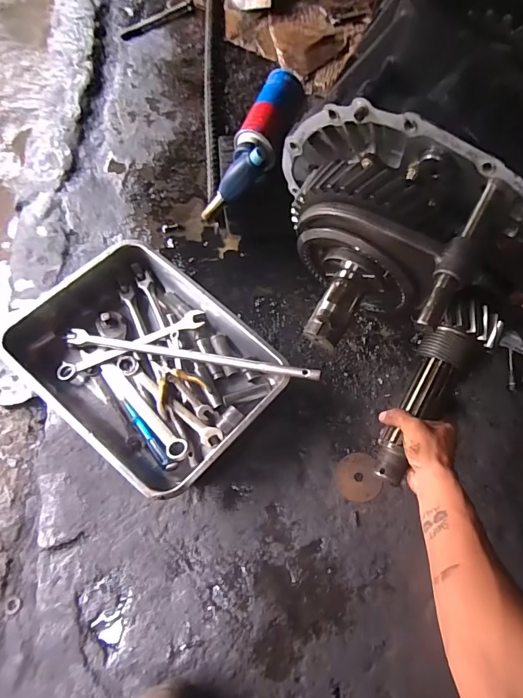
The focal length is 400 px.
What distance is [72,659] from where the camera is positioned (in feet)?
1.75

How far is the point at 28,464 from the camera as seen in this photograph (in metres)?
0.66

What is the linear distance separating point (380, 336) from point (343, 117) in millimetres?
370

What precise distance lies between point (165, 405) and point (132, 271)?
0.26 meters

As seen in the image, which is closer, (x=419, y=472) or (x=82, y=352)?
(x=419, y=472)

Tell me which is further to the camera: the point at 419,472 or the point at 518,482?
the point at 518,482

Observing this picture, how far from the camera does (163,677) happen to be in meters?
0.52

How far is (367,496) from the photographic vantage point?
592mm

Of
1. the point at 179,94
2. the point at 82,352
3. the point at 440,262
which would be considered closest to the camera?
the point at 440,262

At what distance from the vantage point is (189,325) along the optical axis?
2.361 feet

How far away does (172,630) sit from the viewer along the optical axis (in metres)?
0.54

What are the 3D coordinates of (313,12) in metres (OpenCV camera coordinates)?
(0.137, -0.750, 1.015)

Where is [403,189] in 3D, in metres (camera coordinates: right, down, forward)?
(0.164, -0.174, 0.455)

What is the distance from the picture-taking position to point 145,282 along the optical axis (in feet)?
2.54

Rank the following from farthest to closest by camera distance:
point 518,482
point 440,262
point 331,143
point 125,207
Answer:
point 125,207 > point 518,482 > point 331,143 > point 440,262

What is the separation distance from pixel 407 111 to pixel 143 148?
2.118 feet

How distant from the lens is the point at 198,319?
2.392 feet

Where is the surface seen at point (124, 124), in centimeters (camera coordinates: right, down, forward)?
(-26.1, -44.0, 93.8)

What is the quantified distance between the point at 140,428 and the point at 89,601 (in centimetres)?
25.1

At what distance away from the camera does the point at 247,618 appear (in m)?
0.54

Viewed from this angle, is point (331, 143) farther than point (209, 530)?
No

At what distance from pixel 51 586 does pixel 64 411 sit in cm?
24.5

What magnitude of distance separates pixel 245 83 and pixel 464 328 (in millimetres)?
773
